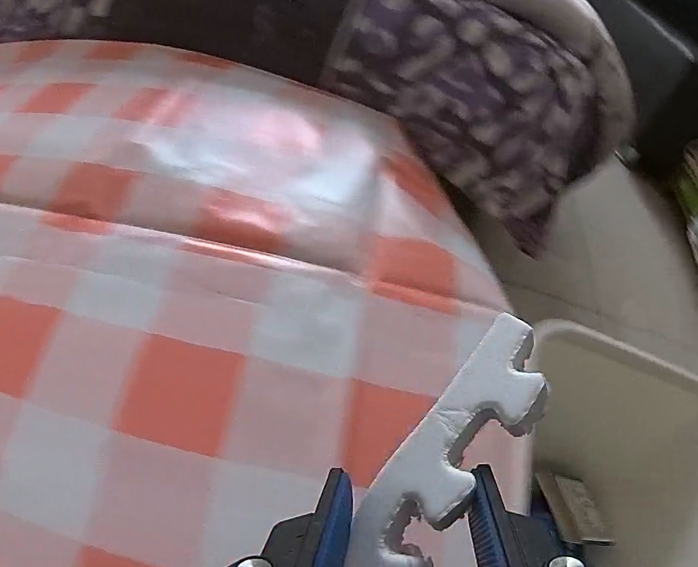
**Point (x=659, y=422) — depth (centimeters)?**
31.6 centimeters

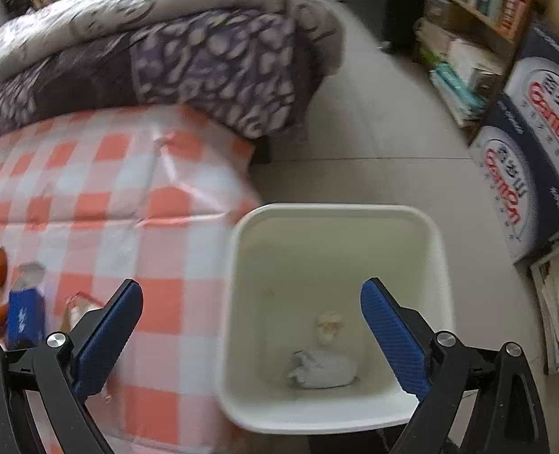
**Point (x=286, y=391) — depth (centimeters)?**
39.0 centimeters

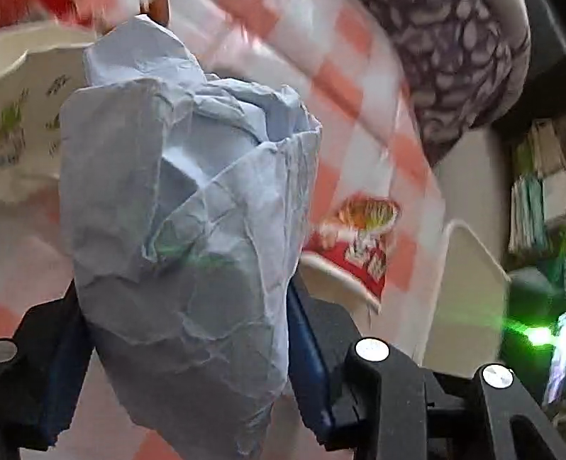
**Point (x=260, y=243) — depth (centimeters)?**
8.7 centimeters

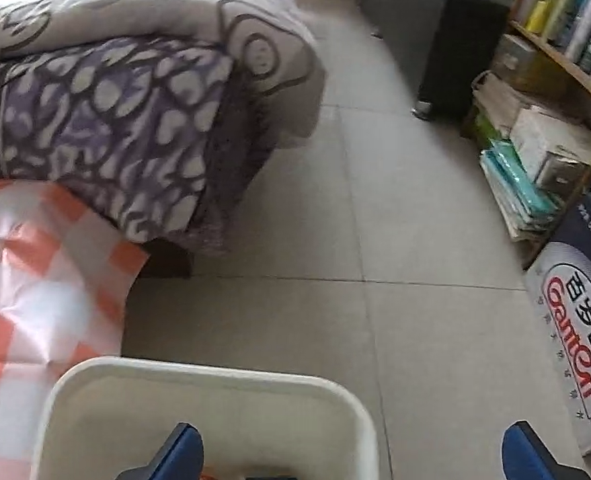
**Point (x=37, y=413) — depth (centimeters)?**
22.7 centimeters

